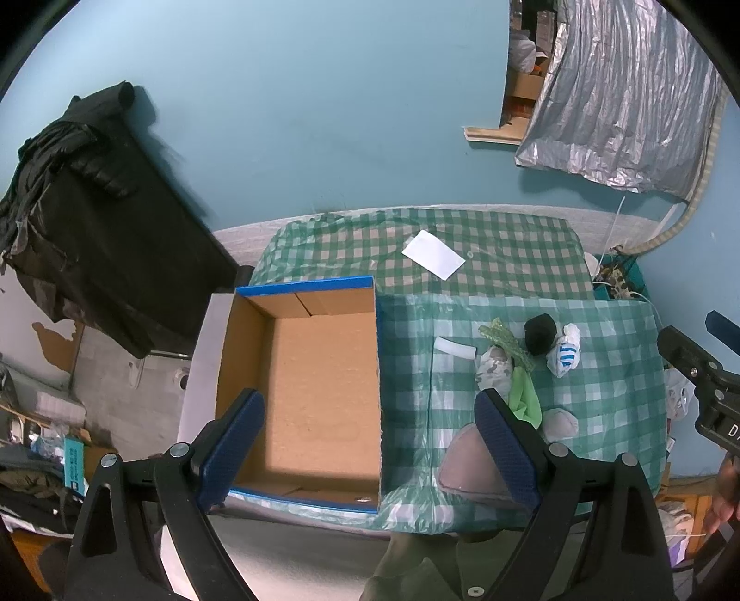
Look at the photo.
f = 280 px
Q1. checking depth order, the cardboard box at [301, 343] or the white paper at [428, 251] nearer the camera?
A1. the cardboard box

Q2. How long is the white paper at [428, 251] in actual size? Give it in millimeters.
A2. 182 millimeters

